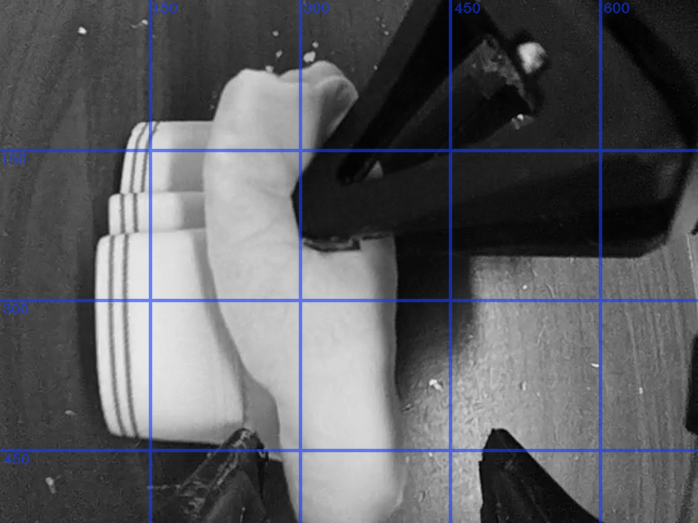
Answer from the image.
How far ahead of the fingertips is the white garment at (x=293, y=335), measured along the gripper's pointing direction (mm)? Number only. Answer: 5
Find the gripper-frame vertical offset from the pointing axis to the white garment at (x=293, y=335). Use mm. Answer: up: 33
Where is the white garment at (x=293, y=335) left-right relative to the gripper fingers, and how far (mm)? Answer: left: 16
